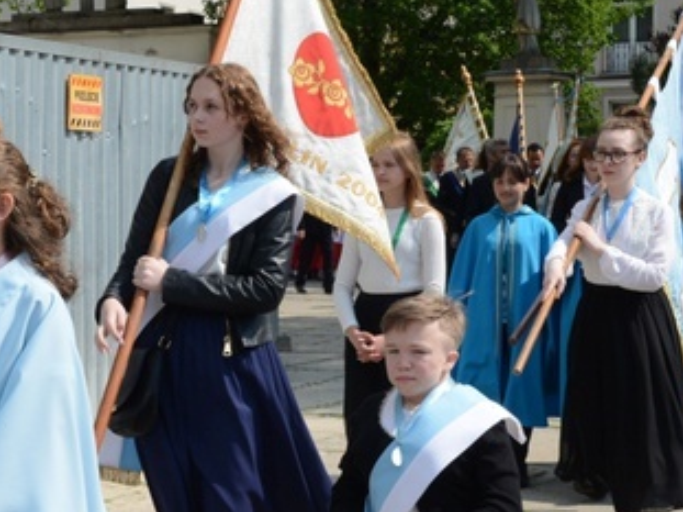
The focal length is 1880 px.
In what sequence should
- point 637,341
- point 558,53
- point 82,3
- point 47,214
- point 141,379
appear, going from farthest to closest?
1. point 558,53
2. point 82,3
3. point 637,341
4. point 141,379
5. point 47,214

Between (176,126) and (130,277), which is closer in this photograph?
(130,277)

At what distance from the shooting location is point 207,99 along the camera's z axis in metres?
5.34

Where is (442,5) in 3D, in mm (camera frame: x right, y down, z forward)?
(1894, -4689, 35694)

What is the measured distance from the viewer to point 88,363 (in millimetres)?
10656

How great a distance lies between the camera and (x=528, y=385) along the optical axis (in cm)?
984

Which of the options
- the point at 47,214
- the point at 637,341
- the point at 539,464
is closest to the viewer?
the point at 47,214

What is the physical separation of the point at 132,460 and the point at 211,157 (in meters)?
0.96

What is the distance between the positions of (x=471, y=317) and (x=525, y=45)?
1629cm

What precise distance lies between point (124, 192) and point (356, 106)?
15.4 ft

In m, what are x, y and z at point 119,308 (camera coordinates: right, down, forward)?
(-0.62, 0.15, 5.25)

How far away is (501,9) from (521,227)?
26.8 meters

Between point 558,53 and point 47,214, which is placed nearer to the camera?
point 47,214

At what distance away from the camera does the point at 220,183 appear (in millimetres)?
5463

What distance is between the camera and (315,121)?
6105 mm

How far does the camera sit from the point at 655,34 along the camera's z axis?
4786 cm

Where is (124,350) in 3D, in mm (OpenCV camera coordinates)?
(-611, 265, 5277)

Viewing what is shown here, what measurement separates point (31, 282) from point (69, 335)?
0.14 meters

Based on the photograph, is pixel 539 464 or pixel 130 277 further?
pixel 539 464

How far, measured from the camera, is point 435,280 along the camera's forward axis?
25.8ft

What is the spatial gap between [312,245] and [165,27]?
486 cm

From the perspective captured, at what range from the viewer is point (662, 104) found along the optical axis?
919cm

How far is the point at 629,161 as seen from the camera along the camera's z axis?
24.0ft
